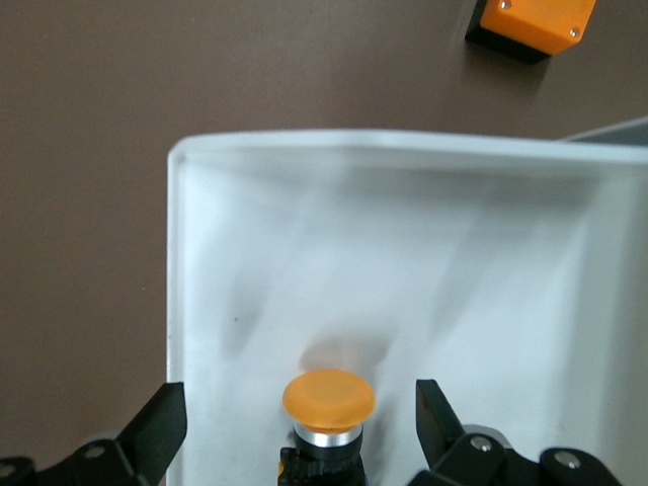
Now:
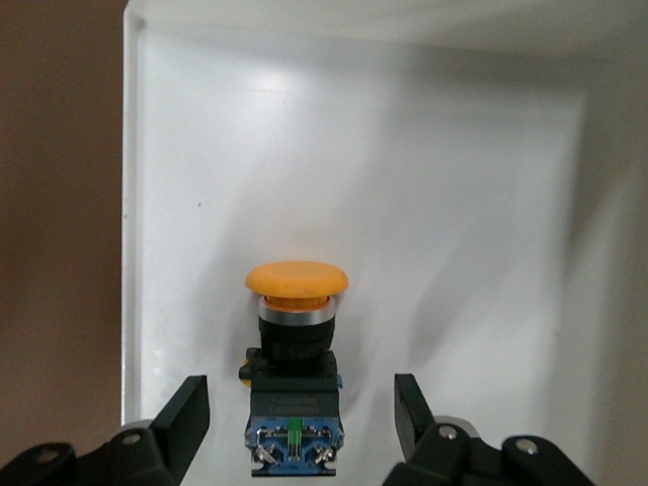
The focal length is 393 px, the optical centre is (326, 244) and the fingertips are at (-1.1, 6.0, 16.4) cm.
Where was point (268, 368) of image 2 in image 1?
[304, 481]
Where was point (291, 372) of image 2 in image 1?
[324, 484]
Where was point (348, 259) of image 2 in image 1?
[372, 367]
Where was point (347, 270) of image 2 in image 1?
[371, 381]
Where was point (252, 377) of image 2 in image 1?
[290, 485]
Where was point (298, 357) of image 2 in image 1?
[332, 471]
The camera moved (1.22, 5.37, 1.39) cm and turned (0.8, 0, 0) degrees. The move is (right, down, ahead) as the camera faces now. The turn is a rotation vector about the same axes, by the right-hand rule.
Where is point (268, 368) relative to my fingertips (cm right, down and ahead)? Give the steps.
Same point in image 1: (304, 481)
Lens distortion: small
Corrected for the turn = (304, 481) rotated by (-0.8, 0, 0) degrees = (304, 489)
Disparity in y = 489 − 368 = 121 px
Pixels from centre = 489 − 244 = 245 px
Depth = (focal length × move down − pixels from centre × move ahead) / disparity = (393 × 5.37 − 245 × 1.39) / 121 = (2110.41 − 340.55) / 121 = 1769.86 / 121 = 14.6 cm
Right of the camera = (x − centre x) × depth / focal length = (268 − 326) × 14.6 / 393 = -2.2 cm
Down from the camera = (y − centre y) × depth / focal length = (368 − 244) × 14.6 / 393 = 4.6 cm
From the fingertips = (right, down, depth) − fingertips = (-2.2, 4.6, 14.6) − (-1.1, 6.0, 16.4) = (-1.1, -1.4, -1.8) cm
Between the fingers? maybe
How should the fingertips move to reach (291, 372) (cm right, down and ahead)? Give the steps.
Same point in image 1: (324, 484)
Lens distortion: small
Corrected for the turn = (324, 484) rotated by (-0.8, 0, 0) degrees = (324, 492)
Disparity in y = 492 − 372 = 120 px
Pixels from centre = 492 − 244 = 248 px
Depth = (focal length × move down − pixels from centre × move ahead) / disparity = (393 × 5.37 − 248 × 1.39) / 120 = (2110.41 − 344.72) / 120 = 1765.69 / 120 = 14.7 cm
Right of the camera = (x − centre x) × depth / focal length = (291 − 326) × 14.7 / 393 = -1.3 cm
Down from the camera = (y − centre y) × depth / focal length = (372 − 244) × 14.7 / 393 = 4.8 cm
From the fingertips = (right, down, depth) − fingertips = (-1.3, 4.8, 14.7) − (-1.1, 6.0, 16.4) = (-0.2, -1.2, -1.7) cm
Between the fingers? maybe
